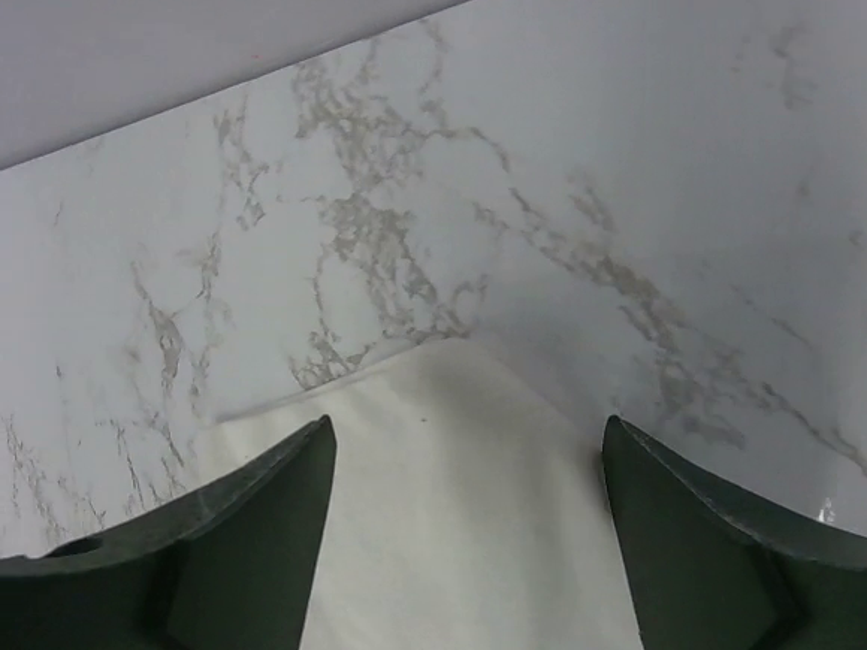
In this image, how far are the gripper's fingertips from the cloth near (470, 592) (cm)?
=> 5.8 centimeters
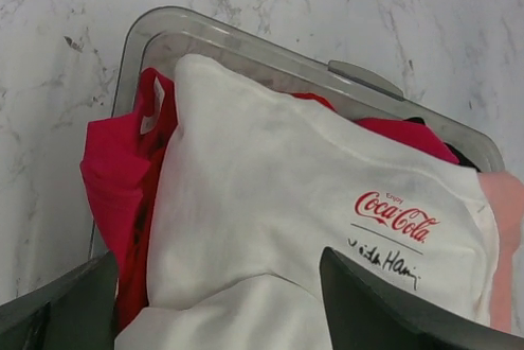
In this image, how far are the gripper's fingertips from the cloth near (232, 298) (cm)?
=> 10.4 centimeters
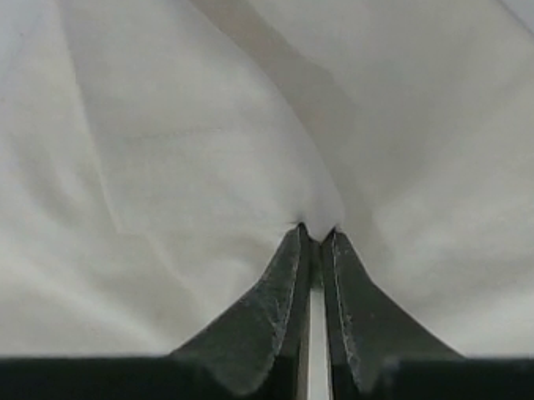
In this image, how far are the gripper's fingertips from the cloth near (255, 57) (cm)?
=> 5.2 centimeters
